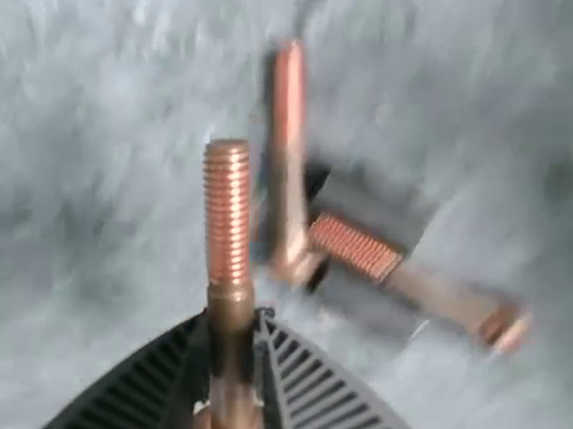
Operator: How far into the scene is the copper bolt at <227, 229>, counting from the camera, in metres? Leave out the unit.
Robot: 0.11
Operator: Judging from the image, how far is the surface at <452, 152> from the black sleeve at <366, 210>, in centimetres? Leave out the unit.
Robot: 3
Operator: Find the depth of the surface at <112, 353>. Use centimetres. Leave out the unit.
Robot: 19
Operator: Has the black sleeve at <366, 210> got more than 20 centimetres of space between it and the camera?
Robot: nope
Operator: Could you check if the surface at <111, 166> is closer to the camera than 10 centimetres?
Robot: nope
